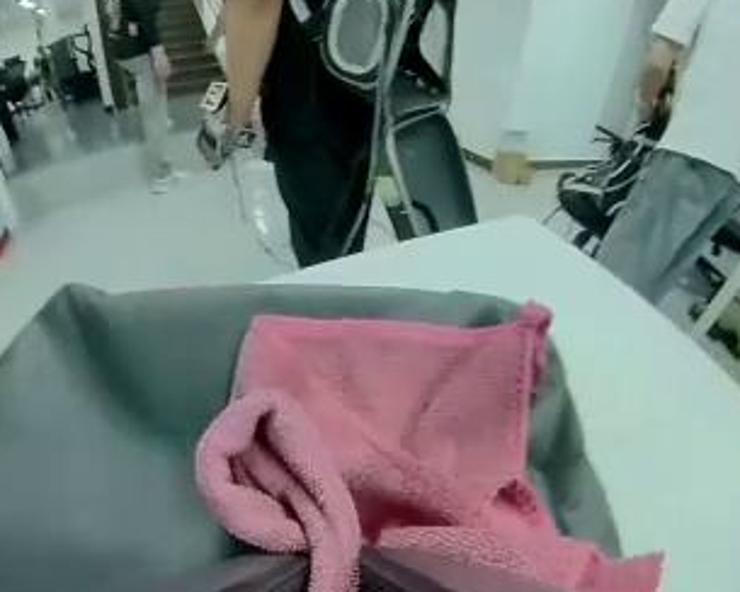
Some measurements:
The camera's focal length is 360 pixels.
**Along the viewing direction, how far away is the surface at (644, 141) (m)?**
around 1.295m

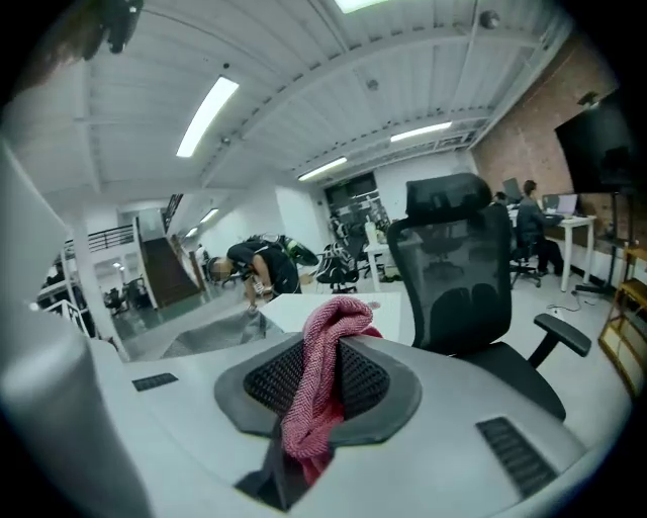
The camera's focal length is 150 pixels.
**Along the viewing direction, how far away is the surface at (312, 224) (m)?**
around 4.487m

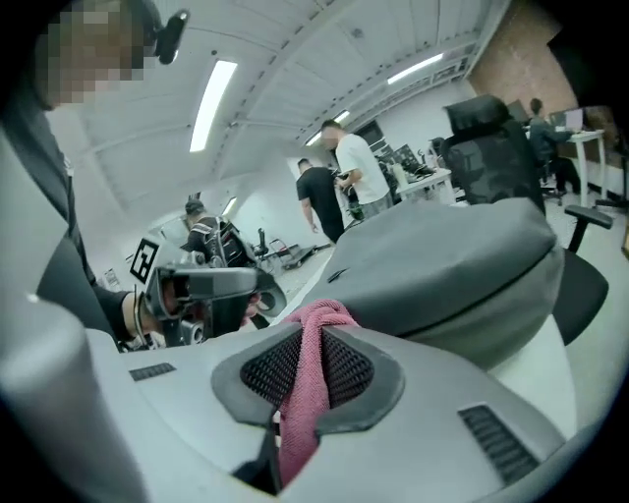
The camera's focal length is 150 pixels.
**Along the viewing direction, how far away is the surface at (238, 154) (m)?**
around 2.769m

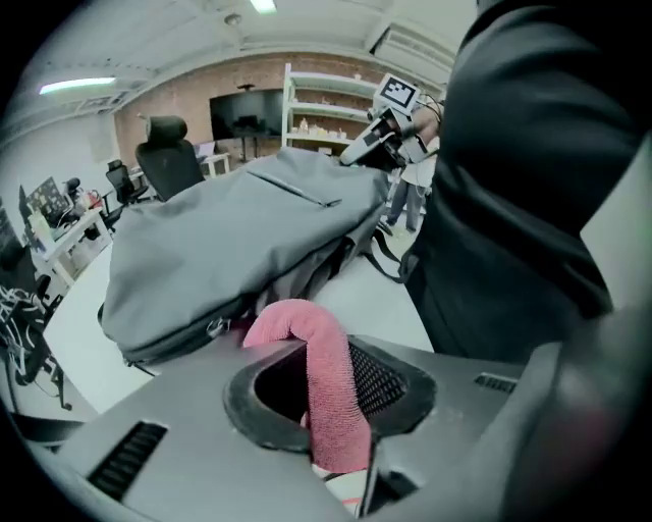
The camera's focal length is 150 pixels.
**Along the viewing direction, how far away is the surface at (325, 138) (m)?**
around 1.860m

